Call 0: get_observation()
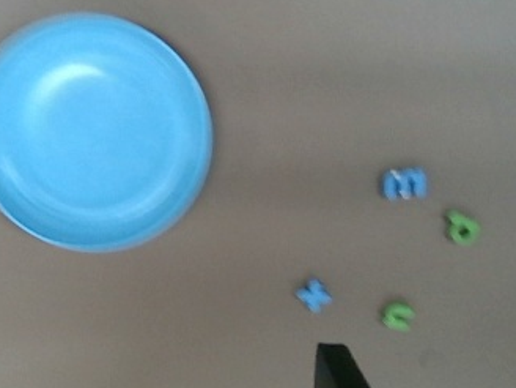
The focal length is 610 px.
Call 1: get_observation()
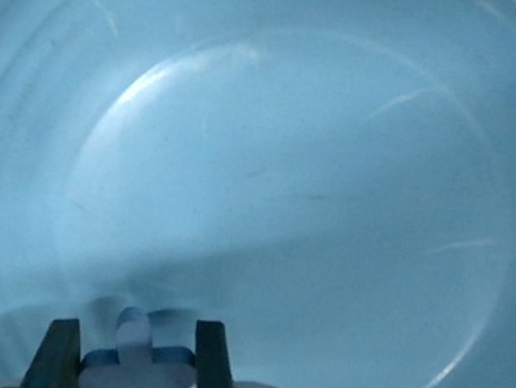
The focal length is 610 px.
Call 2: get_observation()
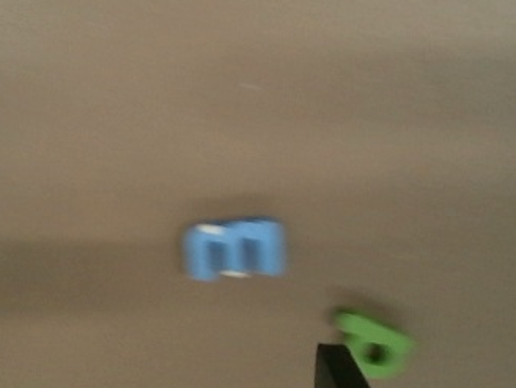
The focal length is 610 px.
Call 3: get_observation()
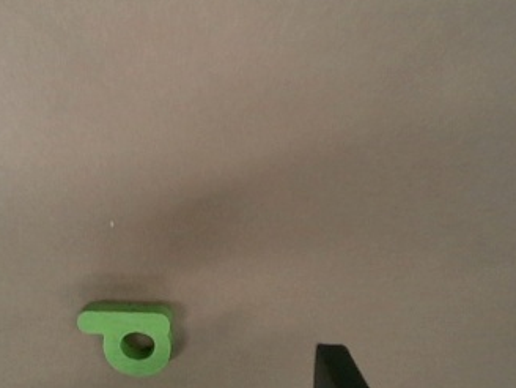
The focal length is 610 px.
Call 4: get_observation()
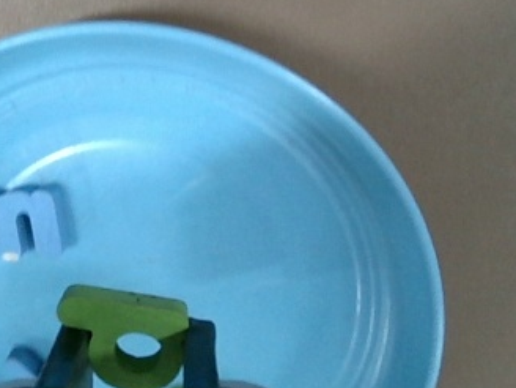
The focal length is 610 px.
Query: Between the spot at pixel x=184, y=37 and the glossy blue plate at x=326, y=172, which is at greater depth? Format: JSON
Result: {"estimate": "glossy blue plate at x=326, y=172"}
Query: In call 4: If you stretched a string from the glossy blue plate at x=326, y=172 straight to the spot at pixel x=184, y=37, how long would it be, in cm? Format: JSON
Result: {"estimate_cm": 6.4}
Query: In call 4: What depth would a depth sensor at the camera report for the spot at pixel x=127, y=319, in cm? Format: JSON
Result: {"estimate_cm": 14.7}
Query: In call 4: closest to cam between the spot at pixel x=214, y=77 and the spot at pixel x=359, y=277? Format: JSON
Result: {"estimate": "spot at pixel x=214, y=77"}
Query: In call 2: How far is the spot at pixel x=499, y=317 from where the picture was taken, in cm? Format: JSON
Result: {"estimate_cm": 28.6}
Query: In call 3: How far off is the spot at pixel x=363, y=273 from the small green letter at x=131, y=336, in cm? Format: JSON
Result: {"estimate_cm": 8.4}
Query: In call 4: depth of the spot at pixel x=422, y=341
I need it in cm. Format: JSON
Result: {"estimate_cm": 20.2}
